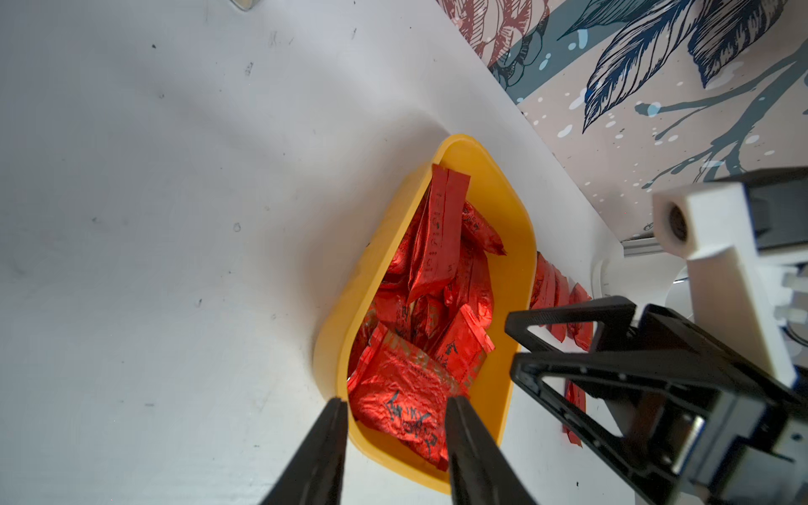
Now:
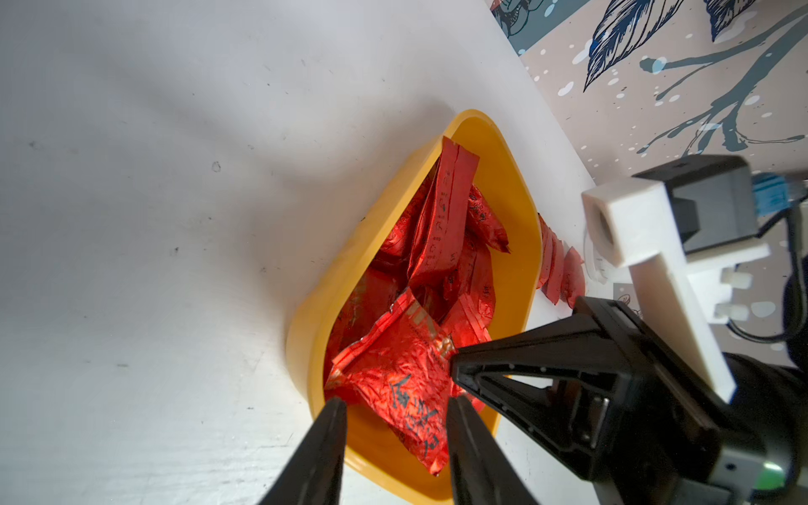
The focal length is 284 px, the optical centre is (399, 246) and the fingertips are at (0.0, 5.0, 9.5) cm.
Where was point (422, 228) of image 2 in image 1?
[419, 245]
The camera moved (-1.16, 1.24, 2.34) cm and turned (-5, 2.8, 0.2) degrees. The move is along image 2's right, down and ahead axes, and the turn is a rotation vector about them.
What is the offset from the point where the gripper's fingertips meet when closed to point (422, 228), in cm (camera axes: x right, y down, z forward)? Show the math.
Same point in image 1: (419, 245)
Lens distortion: small, but non-square pixels can throw off triangulation
Depth by eye ≈ 20.0 cm
Right of the camera = (x - centre x) × depth / focal length = (422 - 399) × 20.0 / 284 = 1.6 cm
Down from the camera = (y - centre y) × depth / focal length = (228 - 246) × 20.0 / 284 = -1.3 cm
From the fingertips = (right, down, depth) - fingertips = (1.6, -1.3, 20.0) - (0.0, 5.0, 9.5) = (1.6, -6.3, 10.5) cm
Between the fingers? no
